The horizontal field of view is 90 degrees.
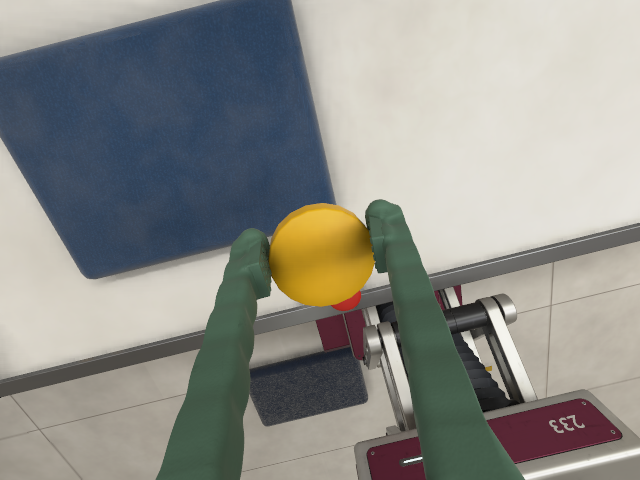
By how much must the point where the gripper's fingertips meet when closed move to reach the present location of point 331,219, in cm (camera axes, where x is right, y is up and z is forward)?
(0.7, 0.8, -1.9)

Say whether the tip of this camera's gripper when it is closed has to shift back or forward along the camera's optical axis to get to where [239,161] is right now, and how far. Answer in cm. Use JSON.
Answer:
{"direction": "forward", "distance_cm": 16.9}

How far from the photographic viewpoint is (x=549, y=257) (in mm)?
441

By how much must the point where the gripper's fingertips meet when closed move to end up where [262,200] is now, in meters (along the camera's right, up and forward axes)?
(-0.064, 0.043, 0.187)

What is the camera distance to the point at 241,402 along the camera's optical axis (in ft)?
0.282

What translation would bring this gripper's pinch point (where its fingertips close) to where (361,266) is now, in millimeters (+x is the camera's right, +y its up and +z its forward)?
(22, -15, -9)

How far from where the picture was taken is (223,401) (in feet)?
0.250

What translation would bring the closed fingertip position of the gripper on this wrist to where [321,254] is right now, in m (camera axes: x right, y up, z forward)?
(0.002, -0.009, -0.014)

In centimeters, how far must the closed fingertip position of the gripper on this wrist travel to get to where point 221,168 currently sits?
21.4

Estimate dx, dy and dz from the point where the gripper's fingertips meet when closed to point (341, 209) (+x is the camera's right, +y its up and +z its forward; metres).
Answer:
(0.012, 0.013, -0.016)

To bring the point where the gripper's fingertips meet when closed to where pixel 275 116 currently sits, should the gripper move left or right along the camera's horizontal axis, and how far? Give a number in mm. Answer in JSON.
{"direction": "left", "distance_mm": 45}

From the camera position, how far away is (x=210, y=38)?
0.299m

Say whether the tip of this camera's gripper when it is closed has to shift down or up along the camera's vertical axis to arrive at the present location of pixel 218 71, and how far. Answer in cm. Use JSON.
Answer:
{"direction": "up", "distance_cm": 16.2}

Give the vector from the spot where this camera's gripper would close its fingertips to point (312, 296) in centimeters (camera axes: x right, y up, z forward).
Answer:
(-0.3, -3.1, -0.6)

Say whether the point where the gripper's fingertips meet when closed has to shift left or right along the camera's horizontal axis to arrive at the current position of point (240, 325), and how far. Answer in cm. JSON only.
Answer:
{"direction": "left", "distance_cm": 2.5}

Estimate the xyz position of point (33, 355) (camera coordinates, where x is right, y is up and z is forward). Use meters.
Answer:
(-0.401, -0.162, 0.447)

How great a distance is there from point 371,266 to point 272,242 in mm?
53

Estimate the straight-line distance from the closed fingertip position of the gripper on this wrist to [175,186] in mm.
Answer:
241

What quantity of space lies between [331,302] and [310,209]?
2.08 inches

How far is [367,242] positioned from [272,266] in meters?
0.050
